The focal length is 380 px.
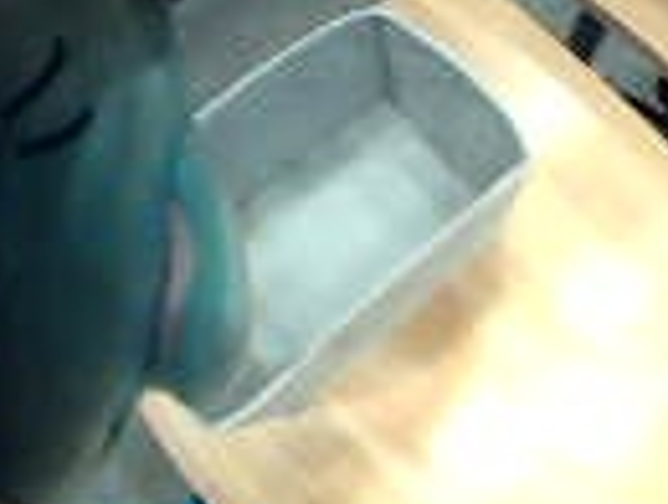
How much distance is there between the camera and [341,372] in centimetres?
42.7

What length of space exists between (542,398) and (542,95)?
39.1 cm

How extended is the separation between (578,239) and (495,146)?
0.169 m

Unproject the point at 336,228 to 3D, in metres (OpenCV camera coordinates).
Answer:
(0.003, -0.025, 0.457)

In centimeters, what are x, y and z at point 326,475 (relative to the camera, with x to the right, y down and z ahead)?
(-2.8, 23.5, 40.9)

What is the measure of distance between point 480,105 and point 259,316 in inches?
12.55

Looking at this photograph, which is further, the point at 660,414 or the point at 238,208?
the point at 238,208

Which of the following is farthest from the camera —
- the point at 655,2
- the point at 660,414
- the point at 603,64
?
the point at 603,64

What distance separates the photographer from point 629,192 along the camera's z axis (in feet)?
1.224

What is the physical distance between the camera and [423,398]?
396 millimetres

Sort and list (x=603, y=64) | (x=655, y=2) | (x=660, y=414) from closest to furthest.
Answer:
1. (x=660, y=414)
2. (x=655, y=2)
3. (x=603, y=64)

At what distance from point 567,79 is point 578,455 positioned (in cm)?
49.2

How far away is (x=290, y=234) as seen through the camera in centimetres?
47.2

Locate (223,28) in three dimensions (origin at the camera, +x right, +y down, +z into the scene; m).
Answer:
(-0.584, -0.948, 1.700)

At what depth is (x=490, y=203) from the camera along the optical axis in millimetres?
280

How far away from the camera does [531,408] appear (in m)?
0.357

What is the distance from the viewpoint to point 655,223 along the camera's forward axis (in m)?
0.354

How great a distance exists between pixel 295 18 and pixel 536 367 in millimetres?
1707

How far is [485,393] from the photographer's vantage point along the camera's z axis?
37.7 centimetres

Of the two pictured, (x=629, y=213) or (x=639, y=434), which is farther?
(x=629, y=213)

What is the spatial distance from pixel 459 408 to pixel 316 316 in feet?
0.591

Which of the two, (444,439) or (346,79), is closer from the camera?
(444,439)

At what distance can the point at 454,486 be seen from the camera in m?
0.365
